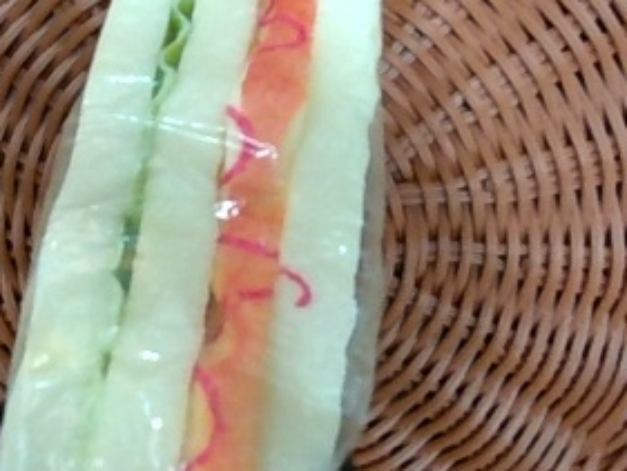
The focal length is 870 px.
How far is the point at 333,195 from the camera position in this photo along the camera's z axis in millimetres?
134

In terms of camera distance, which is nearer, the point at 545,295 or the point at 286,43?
the point at 286,43

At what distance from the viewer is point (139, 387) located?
0.383ft

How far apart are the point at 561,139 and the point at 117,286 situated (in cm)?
12.1

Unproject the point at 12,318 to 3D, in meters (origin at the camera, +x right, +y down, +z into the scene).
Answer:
(-0.077, 0.021, 0.217)

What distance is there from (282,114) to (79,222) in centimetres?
3.6

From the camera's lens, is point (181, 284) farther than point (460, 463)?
No

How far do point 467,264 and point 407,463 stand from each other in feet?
0.186

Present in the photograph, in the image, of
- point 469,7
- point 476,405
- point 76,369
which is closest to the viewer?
point 76,369

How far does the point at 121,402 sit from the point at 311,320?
0.029m

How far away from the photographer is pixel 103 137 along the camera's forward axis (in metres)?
0.137

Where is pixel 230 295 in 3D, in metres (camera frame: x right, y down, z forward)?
(-0.012, 0.008, 0.124)

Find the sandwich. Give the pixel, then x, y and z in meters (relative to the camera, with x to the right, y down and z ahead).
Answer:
[210,286], at (-0.015, 0.007, 0.124)

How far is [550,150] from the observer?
8.06 inches

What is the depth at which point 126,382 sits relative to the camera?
0.384ft

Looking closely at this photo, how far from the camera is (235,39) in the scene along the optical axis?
0.477ft

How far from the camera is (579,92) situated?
0.200 m

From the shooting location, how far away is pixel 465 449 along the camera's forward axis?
22.7 cm
